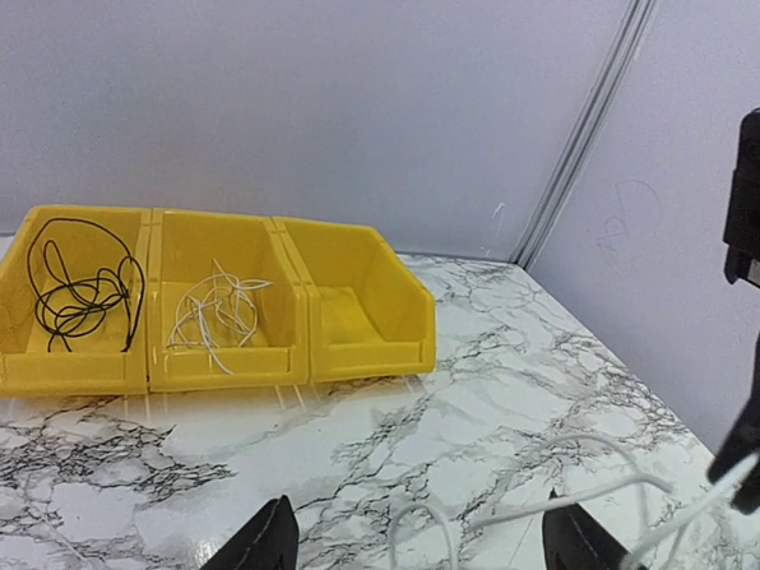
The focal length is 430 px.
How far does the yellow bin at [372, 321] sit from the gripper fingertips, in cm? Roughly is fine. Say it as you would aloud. thirty-seven centimetres
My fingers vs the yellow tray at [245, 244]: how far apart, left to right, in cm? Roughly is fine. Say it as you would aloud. left by seventeen centimetres
